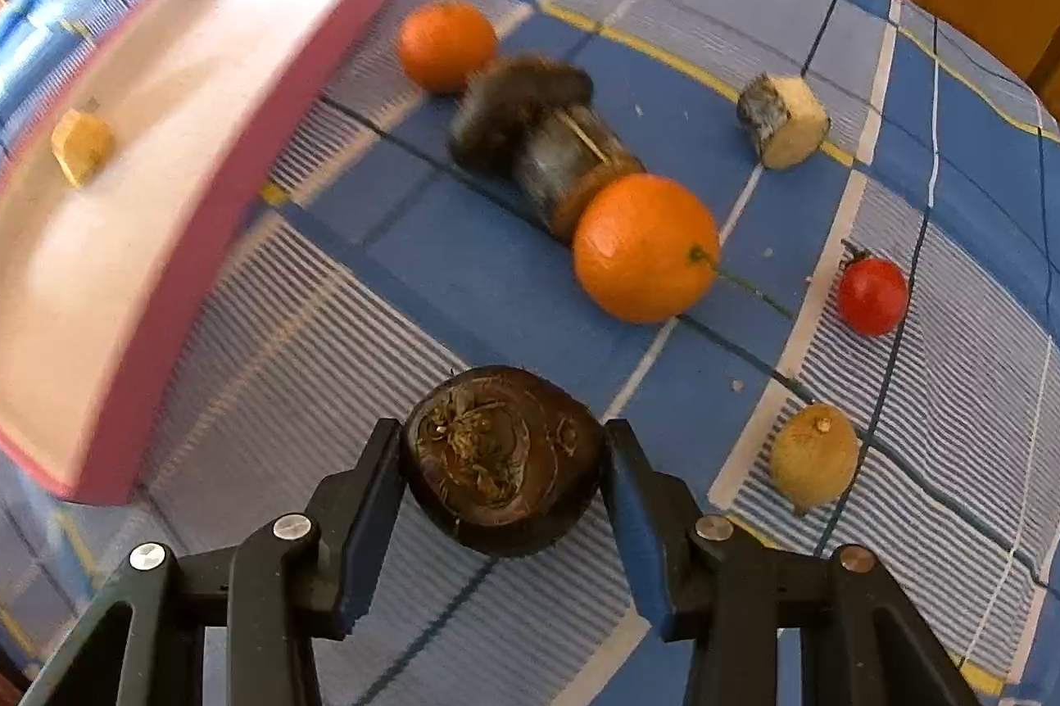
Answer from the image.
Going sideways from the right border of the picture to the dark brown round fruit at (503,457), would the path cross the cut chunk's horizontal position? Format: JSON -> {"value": "yes"}
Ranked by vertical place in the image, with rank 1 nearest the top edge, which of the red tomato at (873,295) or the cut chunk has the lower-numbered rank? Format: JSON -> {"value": "the cut chunk"}
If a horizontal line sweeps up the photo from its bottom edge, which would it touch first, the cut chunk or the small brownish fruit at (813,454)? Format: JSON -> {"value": "the small brownish fruit"}
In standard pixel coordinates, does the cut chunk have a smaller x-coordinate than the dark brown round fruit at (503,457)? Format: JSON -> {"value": "no"}
